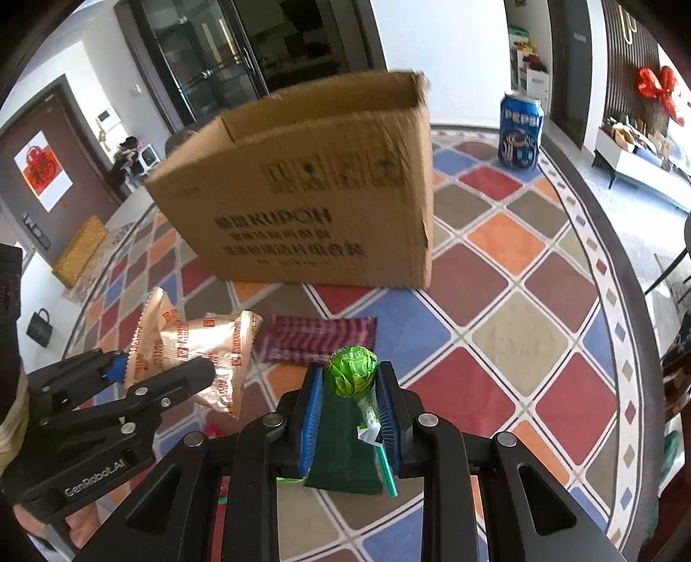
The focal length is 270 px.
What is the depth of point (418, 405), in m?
0.087
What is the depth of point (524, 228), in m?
0.230
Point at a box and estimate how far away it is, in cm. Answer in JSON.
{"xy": [311, 220], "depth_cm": 17.1}
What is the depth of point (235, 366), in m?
0.142
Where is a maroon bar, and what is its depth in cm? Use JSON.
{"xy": [317, 340], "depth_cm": 20.5}
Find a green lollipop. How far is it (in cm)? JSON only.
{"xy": [351, 371], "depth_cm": 10.9}
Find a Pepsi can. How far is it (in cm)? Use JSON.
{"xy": [521, 131], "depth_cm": 23.8}
